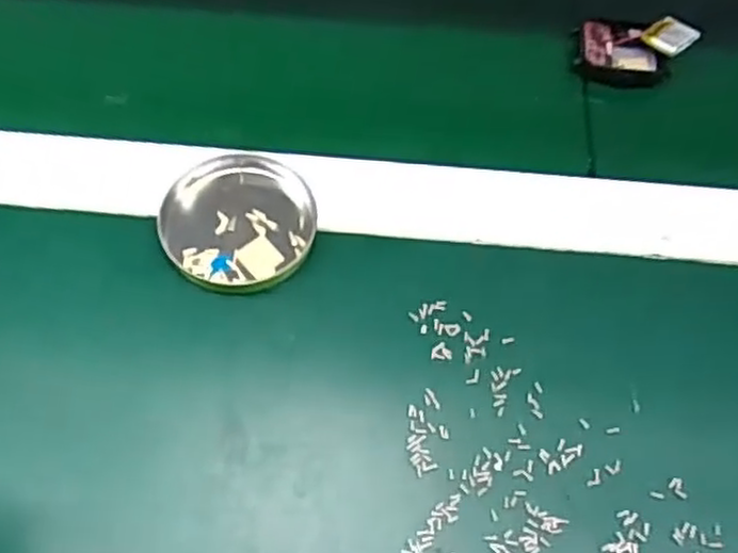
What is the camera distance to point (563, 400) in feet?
1.024

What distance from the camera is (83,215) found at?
343 millimetres

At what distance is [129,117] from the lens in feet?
1.544

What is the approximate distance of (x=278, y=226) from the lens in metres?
0.346

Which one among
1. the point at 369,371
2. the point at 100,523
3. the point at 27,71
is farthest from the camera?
the point at 27,71

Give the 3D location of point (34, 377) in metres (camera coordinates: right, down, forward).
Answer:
(-0.136, 0.041, 0.311)

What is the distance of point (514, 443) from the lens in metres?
0.302

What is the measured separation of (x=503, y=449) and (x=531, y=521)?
0.092ft

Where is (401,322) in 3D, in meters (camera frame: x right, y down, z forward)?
(0.013, 0.019, 0.326)

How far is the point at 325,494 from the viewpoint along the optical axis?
0.949 feet

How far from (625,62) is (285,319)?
22.6cm

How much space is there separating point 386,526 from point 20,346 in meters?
0.165

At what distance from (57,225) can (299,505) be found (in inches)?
6.44

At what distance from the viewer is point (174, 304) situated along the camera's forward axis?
0.325 m

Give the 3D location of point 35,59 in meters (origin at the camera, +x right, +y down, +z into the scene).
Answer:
(-0.191, -0.124, 0.443)

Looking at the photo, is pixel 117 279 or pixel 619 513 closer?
pixel 619 513

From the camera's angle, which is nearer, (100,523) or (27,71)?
(100,523)

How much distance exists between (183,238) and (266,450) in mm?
101

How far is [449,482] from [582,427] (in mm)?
58

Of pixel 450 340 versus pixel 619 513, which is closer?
pixel 619 513

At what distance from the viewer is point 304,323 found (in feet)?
1.060

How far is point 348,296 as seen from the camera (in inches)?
13.02

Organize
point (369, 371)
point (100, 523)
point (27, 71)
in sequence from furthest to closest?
point (27, 71), point (369, 371), point (100, 523)
